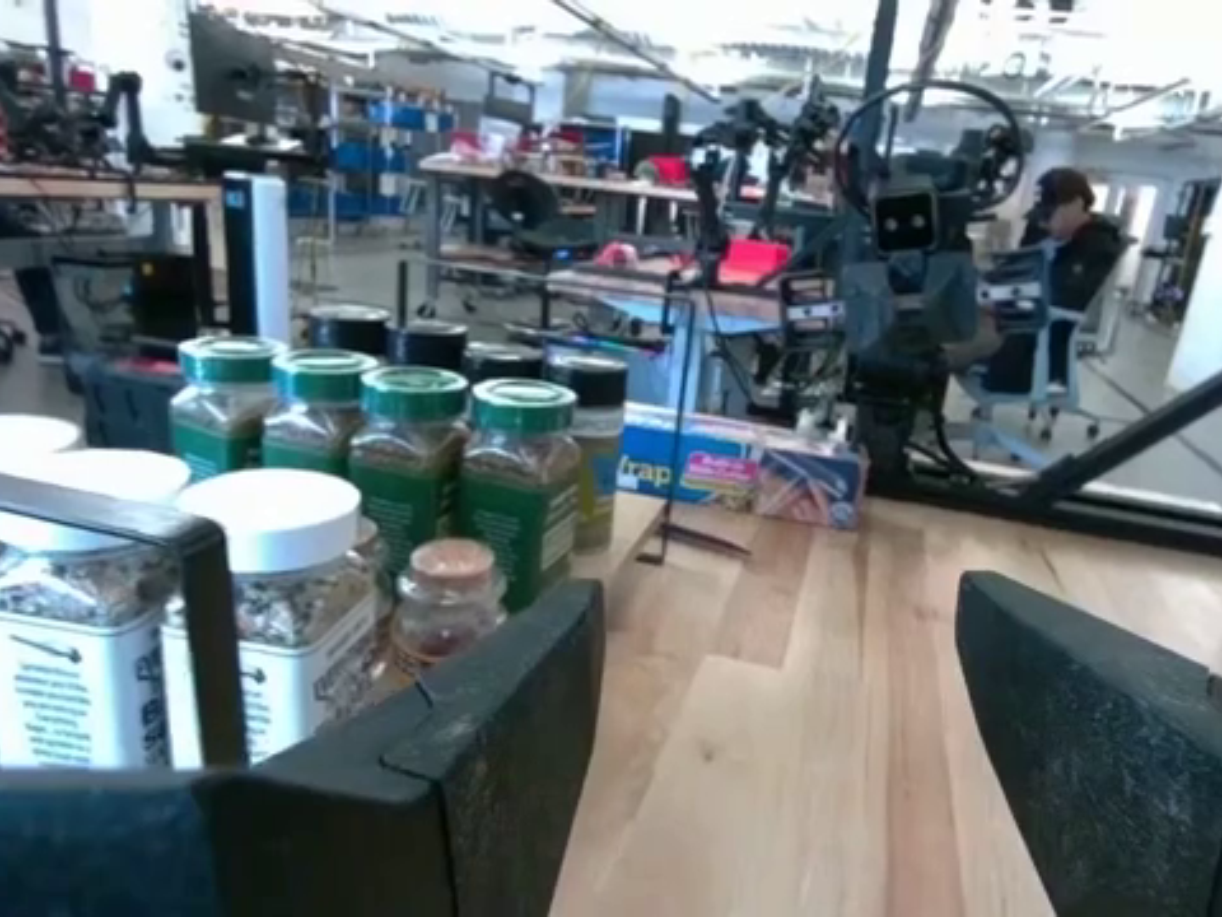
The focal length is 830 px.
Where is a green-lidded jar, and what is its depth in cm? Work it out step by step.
Position in the image: (311, 421)
Edges: (275, 404), (363, 416)
Apparent span = sqrt((363 - 275)**2 + (416 - 404)**2) = 89 px
True span ~ 3.9 cm
Depth = focal length * true span / apparent span = 830 * 3.9 / 89 = 36.4 cm
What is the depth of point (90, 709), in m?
0.217
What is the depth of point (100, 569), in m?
0.210
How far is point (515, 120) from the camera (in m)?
4.468
